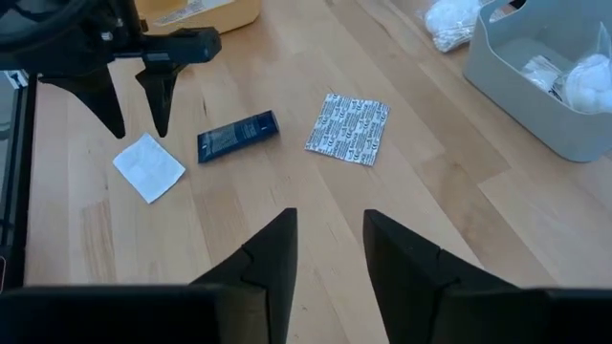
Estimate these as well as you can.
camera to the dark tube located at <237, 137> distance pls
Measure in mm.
364
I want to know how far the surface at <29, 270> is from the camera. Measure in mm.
324
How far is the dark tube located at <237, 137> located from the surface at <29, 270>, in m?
0.259
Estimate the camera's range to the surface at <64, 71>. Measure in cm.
23.3
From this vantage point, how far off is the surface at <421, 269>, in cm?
6.5
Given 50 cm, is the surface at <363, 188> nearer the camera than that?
Yep.
